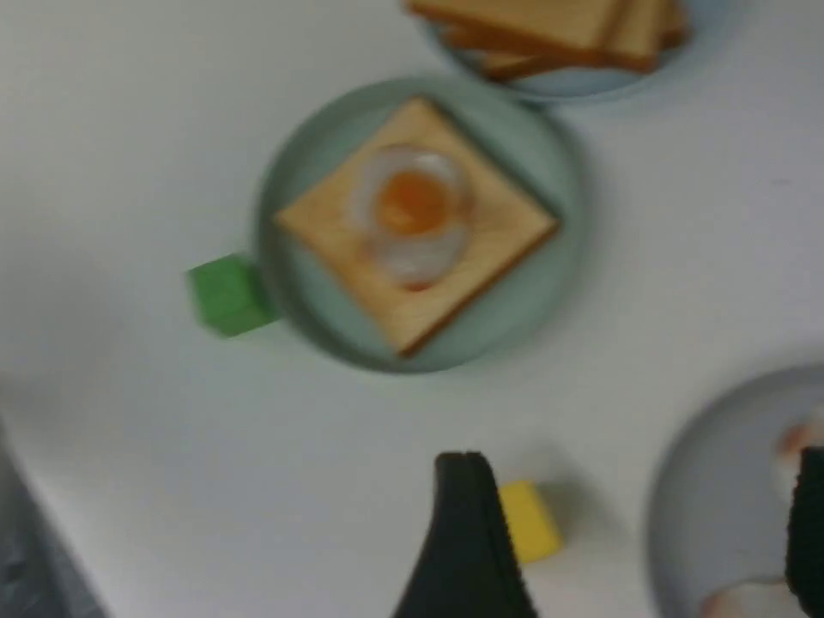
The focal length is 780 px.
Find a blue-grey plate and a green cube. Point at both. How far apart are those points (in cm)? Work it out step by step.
Blue-grey plate: pixel (508, 130), depth: about 45.6 cm
Green cube: pixel (230, 299), depth: about 44.5 cm
Difference in the image plane: about 18.9 cm
Depth difference = 45.6 - 44.5 = 1.1 cm
Total distance = sqrt(difference in the image plane^2 + depth difference^2) = sqrt(18.9^2 + 1.1^2) = 18.9 cm
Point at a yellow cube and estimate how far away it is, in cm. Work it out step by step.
Pixel: (535, 537)
Edges: (519, 481), (541, 559)
Apparent size = sqrt((541 - 519)^2 + (559 - 481)^2) = 81 px
Actual size: about 3.6 cm
Distance from the camera = focal length * actual size / apparent size = 780 * 3.6 / 81 = 34.7 cm
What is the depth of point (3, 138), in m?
0.580
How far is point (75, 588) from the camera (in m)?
0.610
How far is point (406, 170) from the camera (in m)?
0.446
